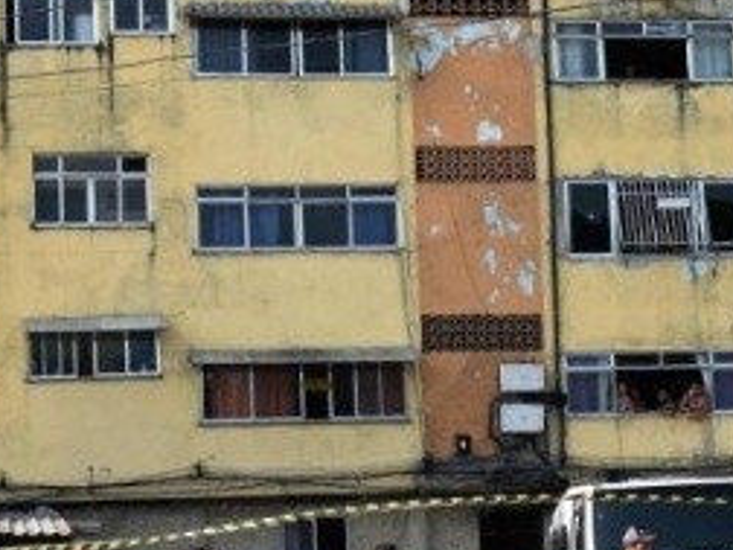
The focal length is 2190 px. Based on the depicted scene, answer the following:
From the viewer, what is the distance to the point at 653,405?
1603 inches

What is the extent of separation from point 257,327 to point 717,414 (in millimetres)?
8699

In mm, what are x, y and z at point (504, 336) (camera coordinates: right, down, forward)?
(2503, 1119, 40227)

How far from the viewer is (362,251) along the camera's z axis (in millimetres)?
39853

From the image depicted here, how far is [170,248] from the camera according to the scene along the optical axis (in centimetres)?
3926

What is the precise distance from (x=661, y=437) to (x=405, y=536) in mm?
5224

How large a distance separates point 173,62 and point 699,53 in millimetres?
10021

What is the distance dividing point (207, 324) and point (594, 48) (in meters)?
9.05

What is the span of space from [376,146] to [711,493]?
51.9ft

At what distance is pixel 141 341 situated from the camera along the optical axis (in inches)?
1532

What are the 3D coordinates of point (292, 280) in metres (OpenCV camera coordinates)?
(-1.34, 0.11, 39.54)

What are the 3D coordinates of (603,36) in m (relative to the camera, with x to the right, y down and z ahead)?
(4.40, -4.44, 41.56)

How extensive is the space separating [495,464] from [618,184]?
228 inches

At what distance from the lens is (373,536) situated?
3887 centimetres

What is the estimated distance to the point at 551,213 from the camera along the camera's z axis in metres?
40.6

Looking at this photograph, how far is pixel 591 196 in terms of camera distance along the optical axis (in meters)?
40.9

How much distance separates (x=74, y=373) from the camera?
38575 mm

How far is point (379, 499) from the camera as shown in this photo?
128 ft
